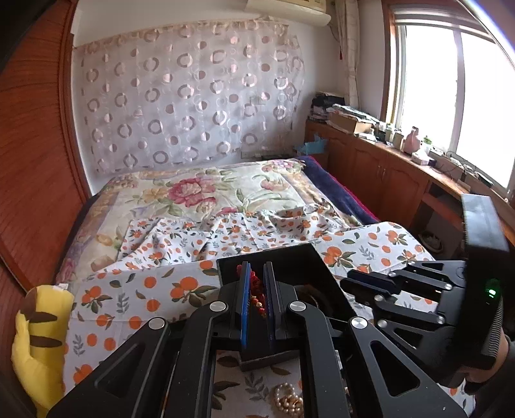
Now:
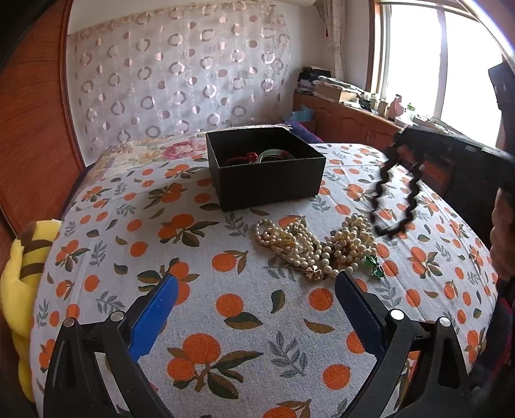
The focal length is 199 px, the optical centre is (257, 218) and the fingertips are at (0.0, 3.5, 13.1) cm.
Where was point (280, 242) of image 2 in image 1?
[299, 412]
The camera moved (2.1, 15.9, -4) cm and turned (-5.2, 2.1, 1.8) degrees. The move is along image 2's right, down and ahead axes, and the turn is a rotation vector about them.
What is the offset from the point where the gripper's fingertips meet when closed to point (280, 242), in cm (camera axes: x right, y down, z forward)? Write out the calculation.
In image 1: (299, 412)
Lens distortion: too large to triangulate
Estimated depth ≈ 18.2 cm
Right of the camera = (x - centre x) × depth / focal length = (280 - 257) × 18.2 / 199 = 2.1 cm
Down from the camera = (y - centre y) × depth / focal length = (242 - 218) × 18.2 / 199 = 2.2 cm
From the fingertips = (right, down, depth) - fingertips = (2.1, 2.2, 18.2) - (0.0, 3.5, 13.1) = (2.1, -1.3, 5.1) cm
Between the fingers? no
